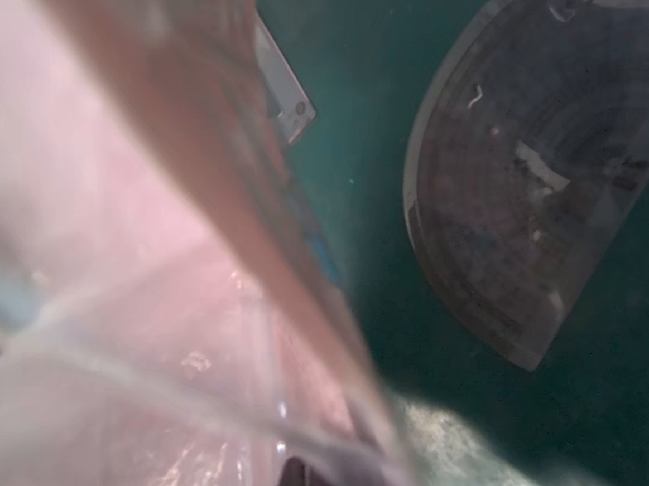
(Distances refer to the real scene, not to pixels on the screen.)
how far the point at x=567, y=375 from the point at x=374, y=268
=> About 2.3 in, straight-line.
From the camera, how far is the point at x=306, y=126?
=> Approximately 5.6 in.
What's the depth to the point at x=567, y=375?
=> I'd say 4.0 in.
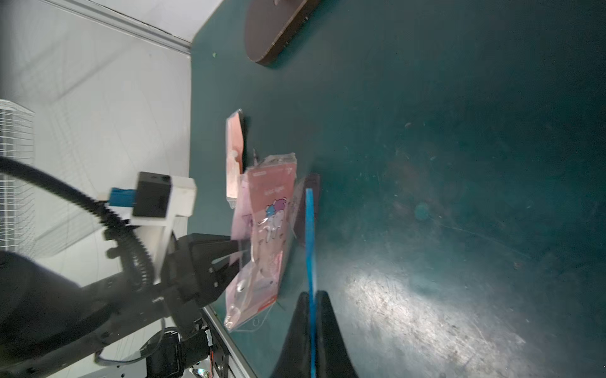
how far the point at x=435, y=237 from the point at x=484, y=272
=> About 1.4 in, straight-line.
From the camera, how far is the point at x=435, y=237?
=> Approximately 7.0 in.
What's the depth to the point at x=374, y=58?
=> I'd say 8.7 in.
